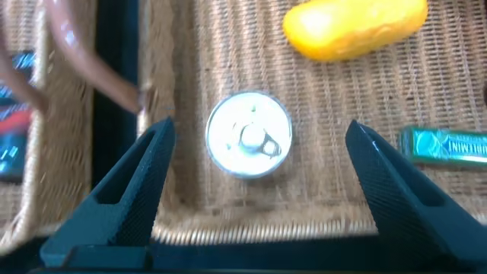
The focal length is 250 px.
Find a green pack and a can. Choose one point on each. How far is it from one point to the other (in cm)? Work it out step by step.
Green pack: at (449, 144), depth ≈ 20.5 cm
Can: at (249, 136), depth ≈ 19.0 cm
Offset in the image plane ≈ 16.8 cm
Depth offset = 20.5 − 19.0 = 1.5 cm
Distance = √(offset in the image plane² + depth offset²) = √(16.8² + 1.5²) = 16.9 cm
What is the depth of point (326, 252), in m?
0.219
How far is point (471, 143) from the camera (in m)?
0.205
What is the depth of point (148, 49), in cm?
17.3
